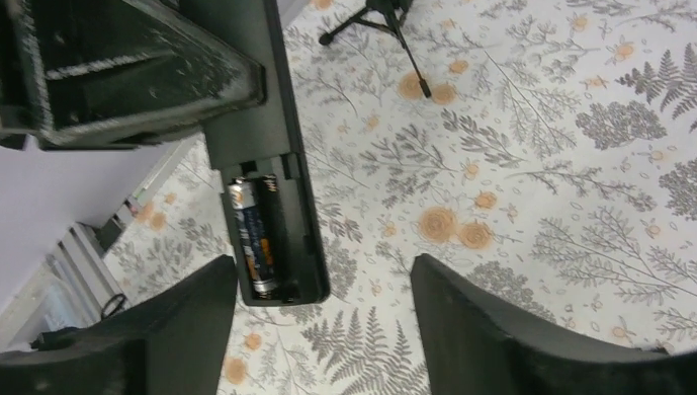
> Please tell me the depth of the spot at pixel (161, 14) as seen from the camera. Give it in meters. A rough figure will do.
Approx. 0.15 m.
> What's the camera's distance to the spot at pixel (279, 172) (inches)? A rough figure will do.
Approx. 6 in.
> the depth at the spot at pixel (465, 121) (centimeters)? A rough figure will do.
Approx. 50 cm.
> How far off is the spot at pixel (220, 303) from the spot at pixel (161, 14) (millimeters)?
Approx. 101 mm.
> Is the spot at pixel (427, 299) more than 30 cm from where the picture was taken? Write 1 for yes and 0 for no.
0
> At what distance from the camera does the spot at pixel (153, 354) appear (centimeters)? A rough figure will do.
Approx. 8 cm.
